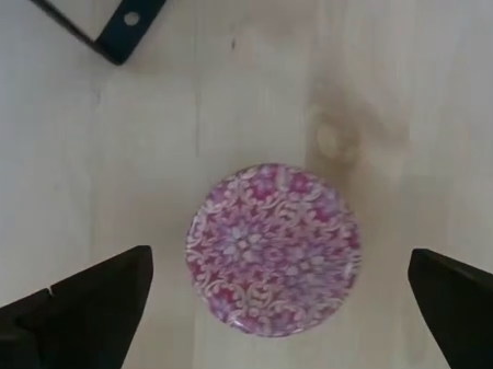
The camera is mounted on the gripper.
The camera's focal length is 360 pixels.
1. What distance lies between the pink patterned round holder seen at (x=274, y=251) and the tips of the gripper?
I'd put it at 1.3 cm.
